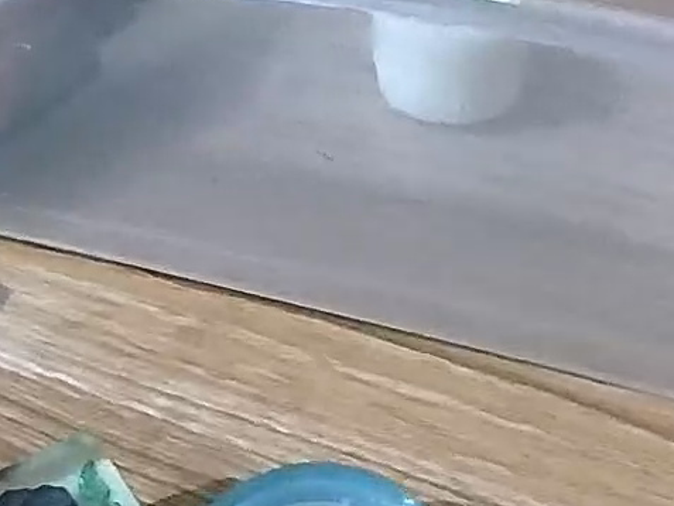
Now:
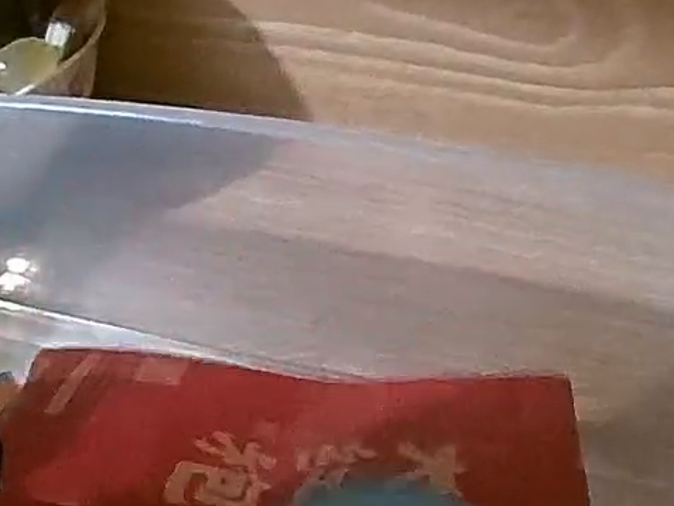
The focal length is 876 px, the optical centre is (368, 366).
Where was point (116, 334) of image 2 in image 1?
out of view
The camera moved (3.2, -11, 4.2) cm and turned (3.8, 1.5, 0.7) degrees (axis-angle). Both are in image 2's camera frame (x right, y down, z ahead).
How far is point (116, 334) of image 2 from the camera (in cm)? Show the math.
Same point in image 1: out of view, so can't triangulate
Estimated depth ~ 24.0 cm
